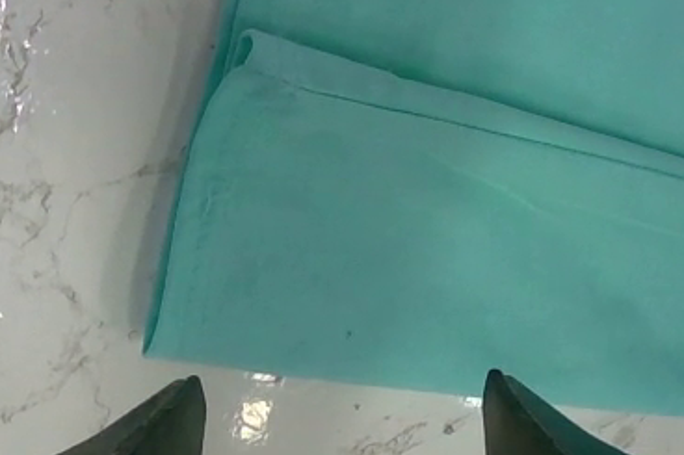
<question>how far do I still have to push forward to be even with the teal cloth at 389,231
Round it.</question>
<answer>Around 10 centimetres forward.</answer>
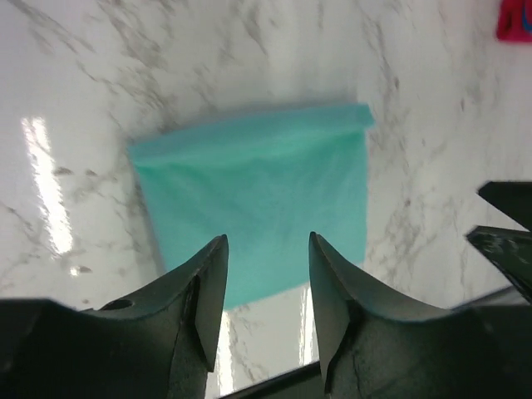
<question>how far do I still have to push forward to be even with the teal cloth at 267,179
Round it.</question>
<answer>Around 14 centimetres forward.</answer>
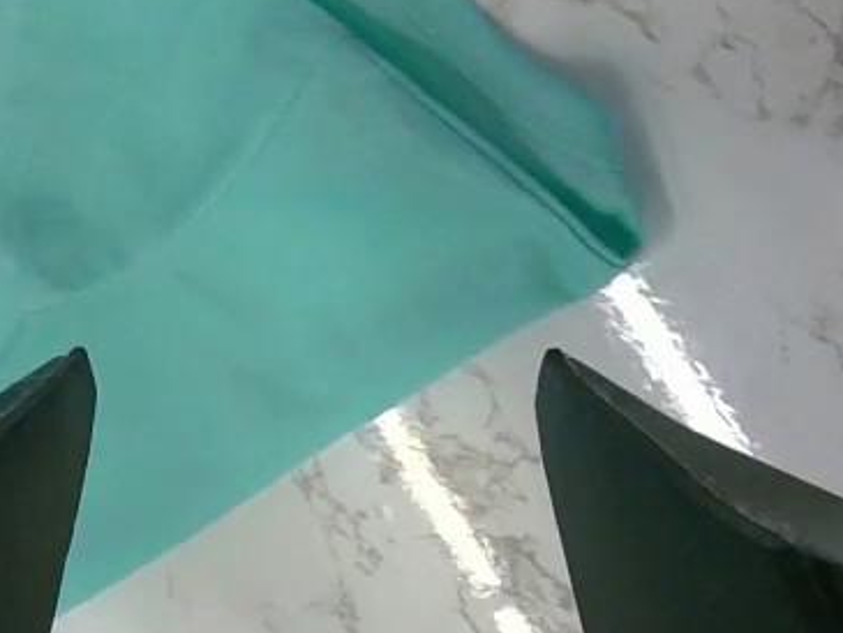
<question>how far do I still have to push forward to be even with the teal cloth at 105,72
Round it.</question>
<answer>Around 17 centimetres forward.</answer>
